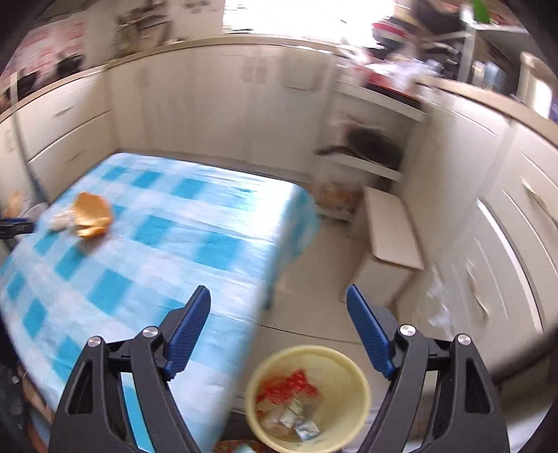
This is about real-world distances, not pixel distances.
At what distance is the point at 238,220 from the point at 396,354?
0.285m

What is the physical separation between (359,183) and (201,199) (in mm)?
728

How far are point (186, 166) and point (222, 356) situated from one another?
394 millimetres

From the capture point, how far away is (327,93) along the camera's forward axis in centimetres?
79.3

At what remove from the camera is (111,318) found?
17.8 cm

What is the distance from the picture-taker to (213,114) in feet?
3.185

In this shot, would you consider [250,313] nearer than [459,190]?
Yes

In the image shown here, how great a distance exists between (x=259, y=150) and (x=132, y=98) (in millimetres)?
937

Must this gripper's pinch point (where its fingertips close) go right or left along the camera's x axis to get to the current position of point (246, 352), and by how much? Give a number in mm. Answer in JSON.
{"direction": "left", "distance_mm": 33}

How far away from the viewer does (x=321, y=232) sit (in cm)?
94.3

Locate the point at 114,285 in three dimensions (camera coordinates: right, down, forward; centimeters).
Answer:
(-21.0, 6.6, 20.9)

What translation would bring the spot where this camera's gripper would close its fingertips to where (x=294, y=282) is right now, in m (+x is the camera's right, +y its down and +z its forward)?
(0.056, 0.137, 0.616)

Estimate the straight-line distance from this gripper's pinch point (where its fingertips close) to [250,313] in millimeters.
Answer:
104

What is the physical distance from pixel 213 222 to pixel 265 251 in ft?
0.306

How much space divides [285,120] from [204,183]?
0.728m

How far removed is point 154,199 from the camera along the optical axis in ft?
1.106

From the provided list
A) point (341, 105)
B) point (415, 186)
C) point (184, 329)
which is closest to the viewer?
point (184, 329)

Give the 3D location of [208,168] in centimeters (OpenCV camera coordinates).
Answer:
(-14.8, -13.8, 42.3)

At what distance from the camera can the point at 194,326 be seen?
0.087 metres

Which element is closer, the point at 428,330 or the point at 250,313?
the point at 250,313

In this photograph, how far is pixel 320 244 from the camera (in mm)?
892

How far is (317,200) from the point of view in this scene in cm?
92.8

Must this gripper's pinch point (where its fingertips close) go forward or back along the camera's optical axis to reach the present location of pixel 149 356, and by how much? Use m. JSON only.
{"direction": "back", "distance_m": 0.074}

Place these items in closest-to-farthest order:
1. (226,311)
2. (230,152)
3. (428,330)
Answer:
(226,311) → (428,330) → (230,152)

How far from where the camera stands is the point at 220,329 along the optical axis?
0.650ft

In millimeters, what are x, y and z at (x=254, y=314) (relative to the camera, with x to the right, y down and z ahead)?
(-25, 86, 216)
